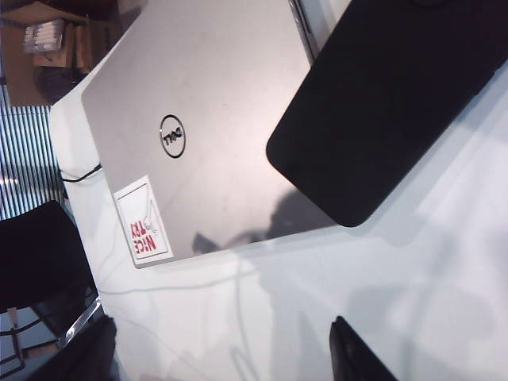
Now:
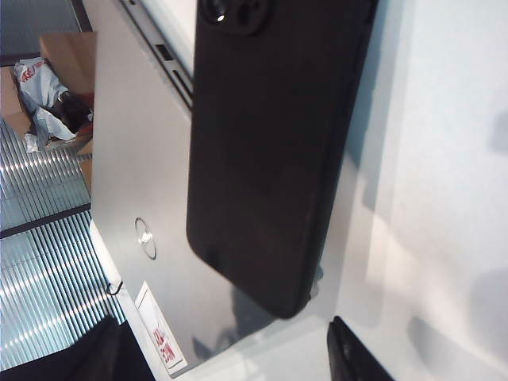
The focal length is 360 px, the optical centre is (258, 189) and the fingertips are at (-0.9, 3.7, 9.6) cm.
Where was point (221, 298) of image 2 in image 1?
[261, 204]
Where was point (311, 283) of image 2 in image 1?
[379, 205]
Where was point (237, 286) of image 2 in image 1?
[308, 195]
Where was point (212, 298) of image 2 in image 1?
[247, 204]
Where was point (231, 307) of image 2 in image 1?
[270, 213]
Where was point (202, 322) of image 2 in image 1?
[220, 222]
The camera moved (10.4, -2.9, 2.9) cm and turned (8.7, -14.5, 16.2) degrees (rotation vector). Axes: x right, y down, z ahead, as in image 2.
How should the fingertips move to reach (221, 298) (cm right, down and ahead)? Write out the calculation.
Same point in image 1: (261, 204)
Lens distortion: small
With the camera's turn undone = (261, 204) rotated by (-8.7, 14.5, -16.2) degrees = (367, 246)
Parallax in x = 367 − 221 = 146 px
Pixels from centre = 367 − 258 = 109 px
Depth = (focal length × move right − pixels from centre × move ahead) / parallax = (360 × 10.4 − 109 × 2.9) / 146 = (3744 − 316.1) / 146 = 3427.9 / 146 = 23.5 cm
Right of the camera = (x − centre x) × depth / focal length = (221 − 258) × 23.5 / 360 = -2.4 cm
Down from the camera = (y − centre y) × depth / focal length = (298 − 189) × 23.5 / 360 = 7.1 cm
From the fingertips = (right, down, depth) − fingertips = (-2.4, 7.1, 23.5) − (-0.9, 3.7, 9.6) = (-1.5, 3.4, 13.9) cm
If I closed now, would that point be between the fingertips? no
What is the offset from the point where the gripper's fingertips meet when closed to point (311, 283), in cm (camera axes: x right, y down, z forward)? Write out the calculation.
Same point in image 1: (379, 205)
Lens distortion: small
With the camera's turn undone = (379, 205) rotated by (-8.7, 14.5, -16.2) degrees = (502, 212)
Parallax in x = 502 − 311 = 191 px
Pixels from centre = 502 − 258 = 244 px
Depth = (focal length × move right − pixels from centre × move ahead) / parallax = (360 × 10.4 − 244 × 2.9) / 191 = (3744 − 707.6) / 191 = 3036.4 / 191 = 15.9 cm
Right of the camera = (x − centre x) × depth / focal length = (311 − 258) × 15.9 / 360 = 2.3 cm
Down from the camera = (y − centre y) × depth / focal length = (283 − 189) × 15.9 / 360 = 4.2 cm
From the fingertips = (right, down, depth) − fingertips = (2.3, 4.2, 15.9) − (-0.9, 3.7, 9.6) = (3.2, 0.5, 6.3) cm
If I closed now, would that point be between the fingertips? no
